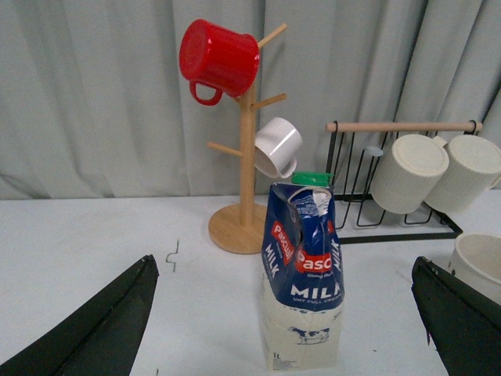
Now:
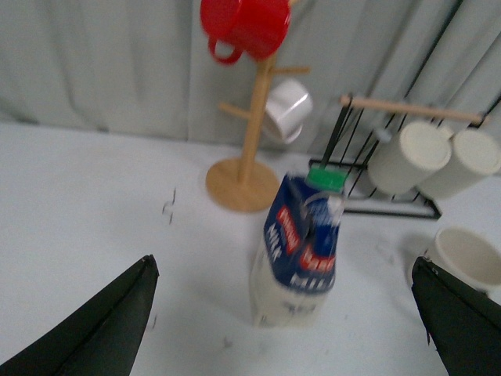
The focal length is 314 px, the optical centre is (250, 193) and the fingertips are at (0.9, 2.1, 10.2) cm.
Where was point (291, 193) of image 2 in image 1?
[279, 201]
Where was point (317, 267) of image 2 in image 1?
[313, 269]
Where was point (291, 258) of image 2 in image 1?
[287, 269]
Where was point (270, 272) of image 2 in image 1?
[271, 294]
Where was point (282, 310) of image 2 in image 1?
[293, 338]
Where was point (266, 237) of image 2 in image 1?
[264, 260]
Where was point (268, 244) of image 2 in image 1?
[267, 266]
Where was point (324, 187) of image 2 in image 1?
[307, 184]
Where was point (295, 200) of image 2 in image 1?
[284, 208]
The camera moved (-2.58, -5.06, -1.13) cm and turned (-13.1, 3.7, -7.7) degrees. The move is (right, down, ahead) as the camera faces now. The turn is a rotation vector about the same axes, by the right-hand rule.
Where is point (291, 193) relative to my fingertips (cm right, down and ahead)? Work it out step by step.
Same point in image 1: (279, 201)
Lens distortion: small
Without the rotation = (279, 201) rotated by (13.1, -3.7, 7.7) degrees = (263, 131)
Disparity in y = 131 - 193 = -62 px
Pixels from centre = 131 - 193 = -62 px
Depth = (focal length × move down - pixels from centre × move ahead) / disparity = (314 × (-5.06) - (-62) × (-1.13)) / (-62) = (-1588.84 - 70.06) / (-62) = -1658.9 / (-62) = 26.8 cm
Right of the camera = (x - centre x) × depth / focal length = (291 - 250) × 26.8 / 314 = 3.5 cm
Down from the camera = (y - centre y) × depth / focal length = (193 - 193) × 26.8 / 314 = 0.0 cm
Offset = (right, down, depth) - fingertips = (3.5, 0.0, 26.8) - (0.9, 2.1, 10.2) = (2.6, -2.1, 16.6) cm
Would the fingertips close on that exact spot? no
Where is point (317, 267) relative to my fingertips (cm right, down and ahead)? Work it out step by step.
Same point in image 1: (313, 269)
Lens distortion: small
Without the rotation = (313, 269) rotated by (13.1, -3.7, 7.7) degrees = (285, 202)
Disparity in y = 202 - 267 = -65 px
Pixels from centre = 202 - 193 = 9 px
Depth = (focal length × move down - pixels from centre × move ahead) / disparity = (314 × (-5.06) - 9 × (-1.13)) / (-65) = (-1588.84 - (-10.17)) / (-65) = -1578.67 / (-65) = 24.3 cm
Right of the camera = (x - centre x) × depth / focal length = (317 - 250) × 24.3 / 314 = 5.2 cm
Down from the camera = (y - centre y) × depth / focal length = (267 - 193) × 24.3 / 314 = 5.7 cm
Offset = (right, down, depth) - fingertips = (5.2, 5.7, 24.3) - (0.9, 2.1, 10.2) = (4.3, 3.6, 14.1) cm
Would the fingertips close on that exact spot? no
